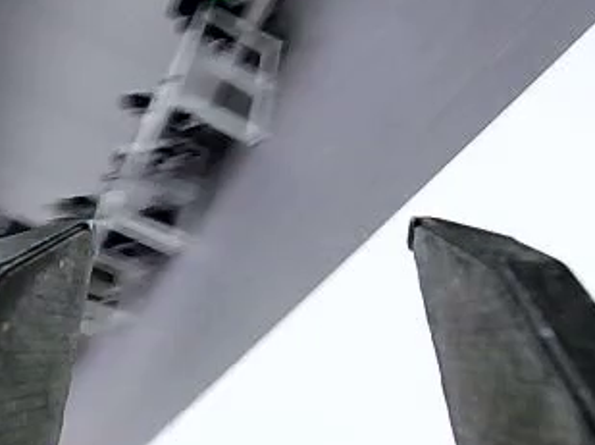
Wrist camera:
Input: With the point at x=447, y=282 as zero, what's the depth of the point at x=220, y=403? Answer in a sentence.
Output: Along the viewing axis, the point at x=220, y=403 lies beyond the point at x=447, y=282 by 511 millimeters.
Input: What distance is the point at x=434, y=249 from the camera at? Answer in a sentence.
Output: The image puts the point at x=434, y=249 at a depth of 92 millimeters.
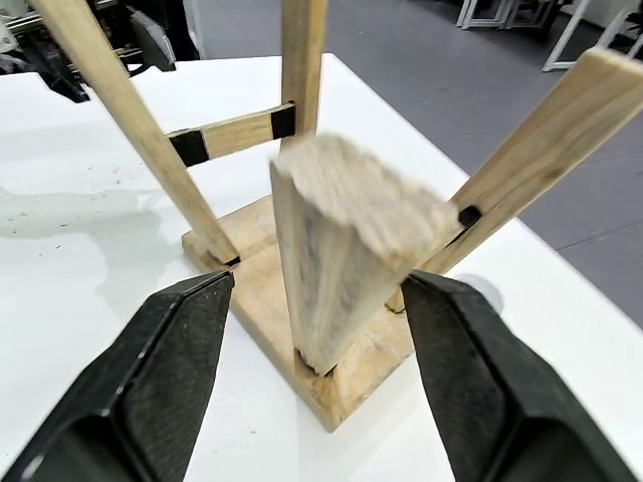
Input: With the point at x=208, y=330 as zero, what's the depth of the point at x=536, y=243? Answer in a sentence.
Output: Along the viewing axis, the point at x=536, y=243 lies beyond the point at x=208, y=330 by 301 millimeters.
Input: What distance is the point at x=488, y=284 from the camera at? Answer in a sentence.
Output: The image puts the point at x=488, y=284 at a depth of 339 millimeters.
